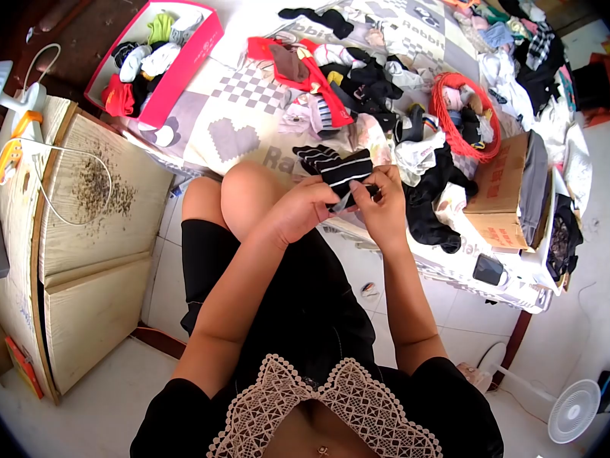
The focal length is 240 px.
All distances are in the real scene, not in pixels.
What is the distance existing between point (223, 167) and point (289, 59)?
0.30 meters

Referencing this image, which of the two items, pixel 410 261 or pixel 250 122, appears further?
pixel 250 122

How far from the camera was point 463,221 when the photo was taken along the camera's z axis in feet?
1.87

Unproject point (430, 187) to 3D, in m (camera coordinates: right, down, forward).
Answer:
(0.318, -0.105, 0.529)

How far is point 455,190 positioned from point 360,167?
39.5 centimetres

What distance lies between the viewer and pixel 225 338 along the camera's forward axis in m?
0.30

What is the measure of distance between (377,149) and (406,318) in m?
0.35

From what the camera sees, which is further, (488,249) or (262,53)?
(488,249)

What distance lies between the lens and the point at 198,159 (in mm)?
481

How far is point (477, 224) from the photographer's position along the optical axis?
54.9 centimetres

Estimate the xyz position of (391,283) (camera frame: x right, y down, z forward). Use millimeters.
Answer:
(134, 85, 342)

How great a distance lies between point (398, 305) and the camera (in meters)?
0.35

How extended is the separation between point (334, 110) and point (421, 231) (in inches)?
13.97

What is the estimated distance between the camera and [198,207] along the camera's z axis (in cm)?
45.0

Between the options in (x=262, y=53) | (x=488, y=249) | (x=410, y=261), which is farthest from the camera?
(x=488, y=249)

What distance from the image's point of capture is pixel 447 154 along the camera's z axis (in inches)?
20.26

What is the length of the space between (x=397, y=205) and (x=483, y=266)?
859 mm

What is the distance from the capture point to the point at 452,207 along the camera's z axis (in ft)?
1.82

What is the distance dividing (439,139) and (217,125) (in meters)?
0.52

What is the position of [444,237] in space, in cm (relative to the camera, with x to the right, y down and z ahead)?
(35.6, 2.1, 52.3)

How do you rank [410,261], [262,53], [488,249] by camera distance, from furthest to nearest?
[488,249] > [262,53] > [410,261]

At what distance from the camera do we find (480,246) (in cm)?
58.5
